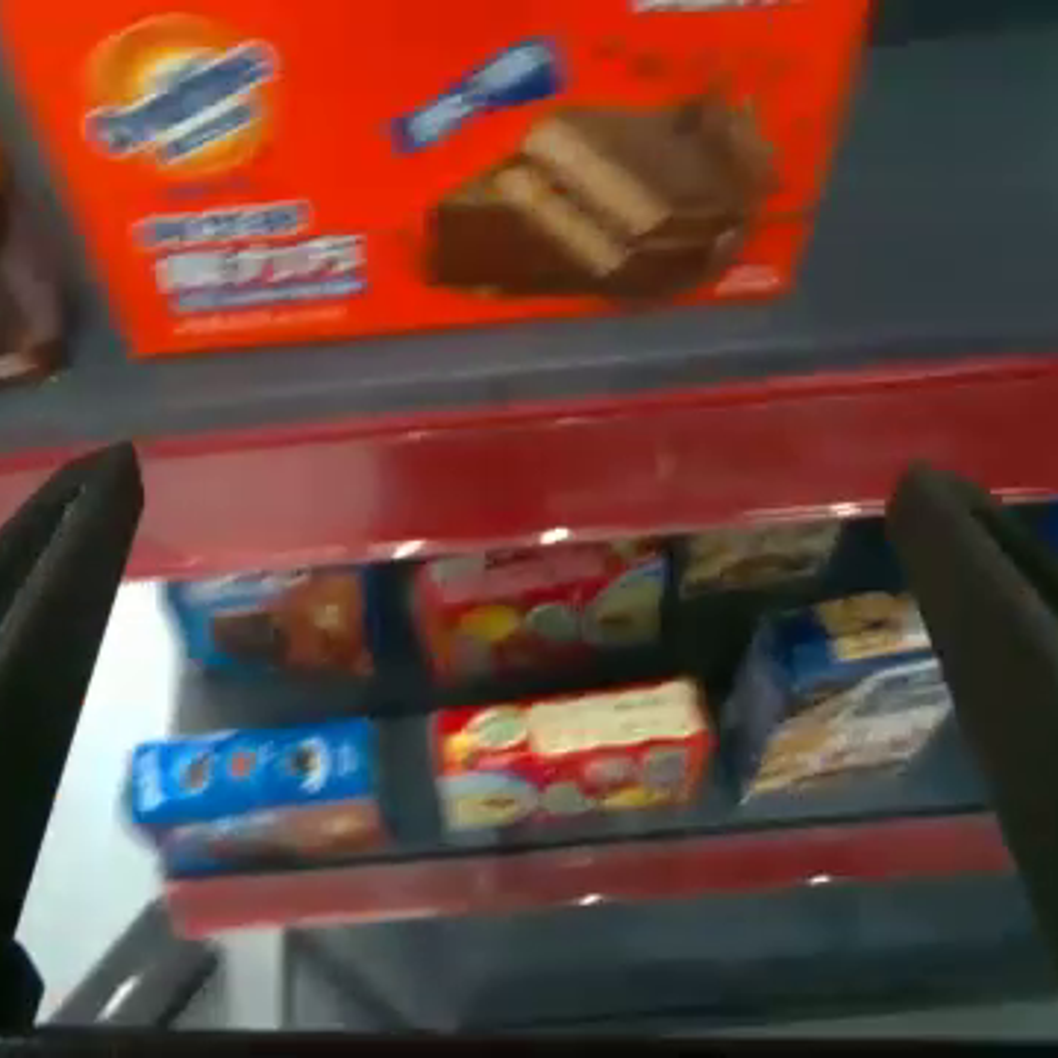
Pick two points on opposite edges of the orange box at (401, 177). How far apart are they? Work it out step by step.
Real size ≈ 12.3 cm
Edges: (60, 177), (824, 177)
Size in the image = 824 - 60 = 764 px
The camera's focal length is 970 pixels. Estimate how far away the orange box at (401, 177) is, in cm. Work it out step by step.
Depth = focal length · real size / size in the image = 970 · 12.3 / 764 = 15.6 cm
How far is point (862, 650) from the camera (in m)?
0.388
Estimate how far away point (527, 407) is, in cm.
17.8
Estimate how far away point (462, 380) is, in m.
0.180
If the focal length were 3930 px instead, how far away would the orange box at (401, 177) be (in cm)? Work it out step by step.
Depth = focal length · real size / size in the image = 3930 · 12.3 / 764 = 63.3 cm
